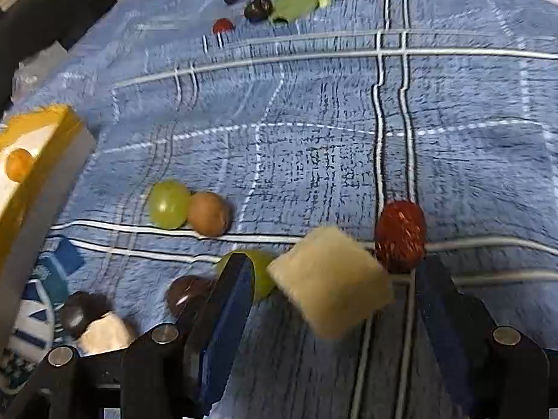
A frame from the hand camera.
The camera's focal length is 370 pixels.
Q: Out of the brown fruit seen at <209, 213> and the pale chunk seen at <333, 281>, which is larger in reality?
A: pale chunk
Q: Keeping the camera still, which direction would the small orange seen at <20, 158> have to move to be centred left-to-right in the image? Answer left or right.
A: right
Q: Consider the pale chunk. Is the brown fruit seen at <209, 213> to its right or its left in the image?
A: left
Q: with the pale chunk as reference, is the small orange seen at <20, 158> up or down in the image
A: up
